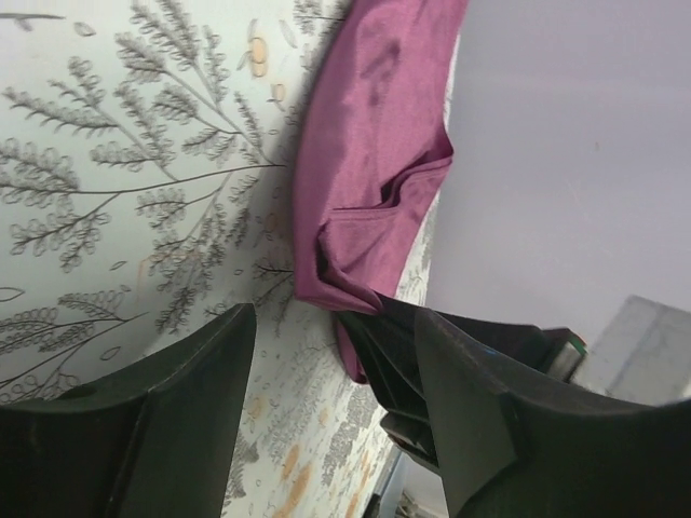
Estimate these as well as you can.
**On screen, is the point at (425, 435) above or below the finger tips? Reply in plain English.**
In the camera image, the point at (425, 435) is below the finger tips.

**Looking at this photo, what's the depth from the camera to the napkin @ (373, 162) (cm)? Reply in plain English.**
The depth is 27.4 centimeters.

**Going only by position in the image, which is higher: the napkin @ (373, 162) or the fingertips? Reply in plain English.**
The napkin @ (373, 162) is higher in the image.

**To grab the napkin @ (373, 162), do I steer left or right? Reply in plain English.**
Right, no doubt.

